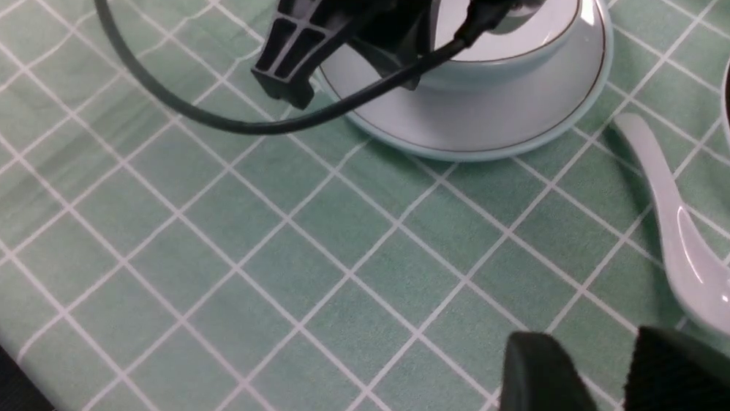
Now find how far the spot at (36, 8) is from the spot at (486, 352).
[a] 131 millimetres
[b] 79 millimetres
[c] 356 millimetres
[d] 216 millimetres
c
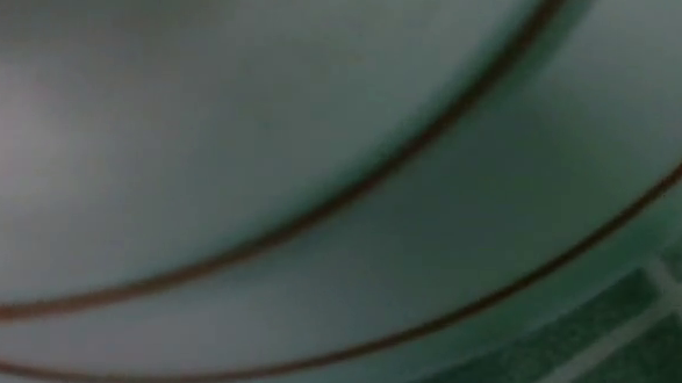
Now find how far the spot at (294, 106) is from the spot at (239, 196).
12 millimetres.
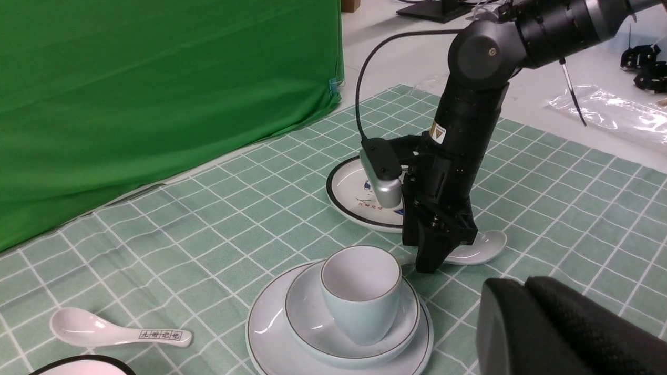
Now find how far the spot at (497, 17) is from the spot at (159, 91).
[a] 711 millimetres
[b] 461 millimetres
b
